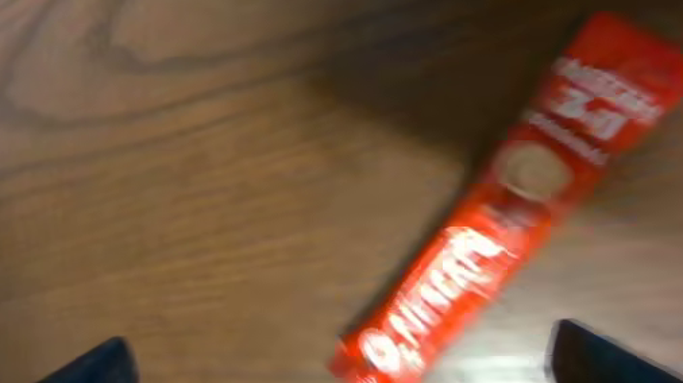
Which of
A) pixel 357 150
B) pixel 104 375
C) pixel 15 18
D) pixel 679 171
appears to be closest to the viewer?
pixel 104 375

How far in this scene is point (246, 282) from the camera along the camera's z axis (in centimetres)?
19.2

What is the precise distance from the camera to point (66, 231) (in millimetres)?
230

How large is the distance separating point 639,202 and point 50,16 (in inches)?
10.80

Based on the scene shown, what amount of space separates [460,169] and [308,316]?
8.7 centimetres

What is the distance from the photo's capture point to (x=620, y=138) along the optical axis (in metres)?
0.14

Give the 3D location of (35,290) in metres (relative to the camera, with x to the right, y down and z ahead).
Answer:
(-0.176, 0.057, 0.243)

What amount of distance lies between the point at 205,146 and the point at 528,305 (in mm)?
146

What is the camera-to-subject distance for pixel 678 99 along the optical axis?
0.14m

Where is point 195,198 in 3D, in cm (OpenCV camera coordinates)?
(-6.7, 0.4, 19.9)

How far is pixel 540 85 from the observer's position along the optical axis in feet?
0.48

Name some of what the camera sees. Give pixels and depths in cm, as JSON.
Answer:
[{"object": "sachet", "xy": [512, 224], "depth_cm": 15.1}]

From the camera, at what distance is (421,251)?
0.540 ft

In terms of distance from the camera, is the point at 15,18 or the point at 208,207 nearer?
the point at 208,207

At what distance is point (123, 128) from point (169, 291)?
0.08m

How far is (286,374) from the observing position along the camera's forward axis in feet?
0.62

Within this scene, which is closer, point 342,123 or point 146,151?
point 342,123

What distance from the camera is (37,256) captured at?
0.24 metres
